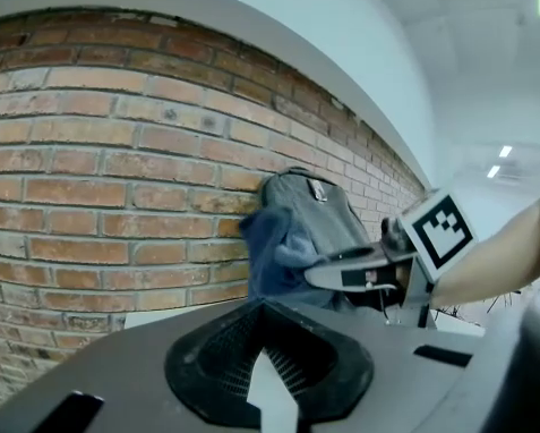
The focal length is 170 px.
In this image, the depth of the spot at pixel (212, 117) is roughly 338 millimetres.
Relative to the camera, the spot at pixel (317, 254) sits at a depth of 281 millimetres.
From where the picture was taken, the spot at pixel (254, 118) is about 396 millimetres away.
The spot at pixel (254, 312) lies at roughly 93 millimetres from the camera.
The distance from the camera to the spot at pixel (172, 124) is 294 millimetres.
